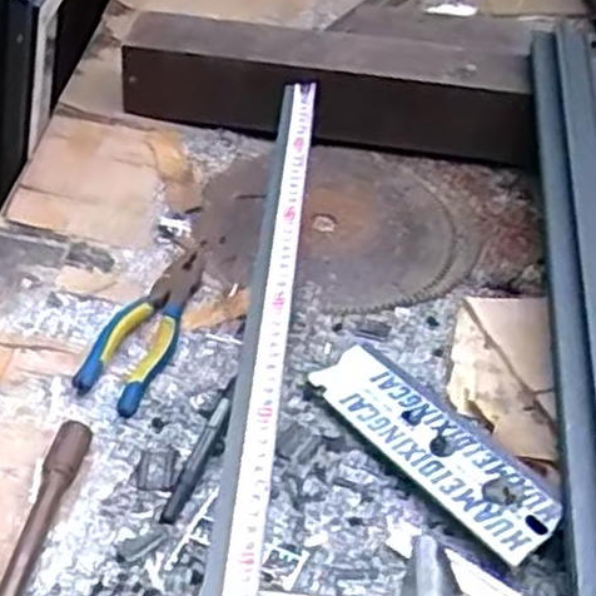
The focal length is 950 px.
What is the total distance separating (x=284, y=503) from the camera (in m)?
0.636

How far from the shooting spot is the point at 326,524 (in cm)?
63.0

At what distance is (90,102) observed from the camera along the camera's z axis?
0.974 metres

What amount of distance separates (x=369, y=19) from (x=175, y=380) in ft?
1.658

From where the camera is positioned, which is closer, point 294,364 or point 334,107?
point 294,364

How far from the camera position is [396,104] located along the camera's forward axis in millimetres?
953

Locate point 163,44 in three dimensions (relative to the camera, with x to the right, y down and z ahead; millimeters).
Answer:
(-137, -258, 959)

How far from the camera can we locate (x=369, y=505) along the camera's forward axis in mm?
644

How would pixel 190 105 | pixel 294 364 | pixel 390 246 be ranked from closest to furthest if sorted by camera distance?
pixel 294 364
pixel 390 246
pixel 190 105

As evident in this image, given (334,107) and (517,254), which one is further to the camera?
(334,107)

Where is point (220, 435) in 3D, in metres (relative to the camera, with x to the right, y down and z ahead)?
(-0.055, 0.097, 0.668)

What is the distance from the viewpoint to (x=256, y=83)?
0.944m

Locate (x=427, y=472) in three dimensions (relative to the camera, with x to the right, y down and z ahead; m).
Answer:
(0.088, 0.119, 0.648)

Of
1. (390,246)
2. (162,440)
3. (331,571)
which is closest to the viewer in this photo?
(331,571)

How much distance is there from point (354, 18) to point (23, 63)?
1.281 ft

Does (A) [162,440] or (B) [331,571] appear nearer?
(B) [331,571]

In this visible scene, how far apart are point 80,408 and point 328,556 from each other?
21.3 centimetres

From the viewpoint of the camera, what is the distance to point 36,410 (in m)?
0.679

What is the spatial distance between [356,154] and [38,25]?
0.341m

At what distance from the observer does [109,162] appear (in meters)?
0.928

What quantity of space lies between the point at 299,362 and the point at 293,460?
0.099 metres

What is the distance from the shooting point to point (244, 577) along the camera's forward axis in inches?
18.30

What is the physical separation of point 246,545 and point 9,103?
0.516 metres
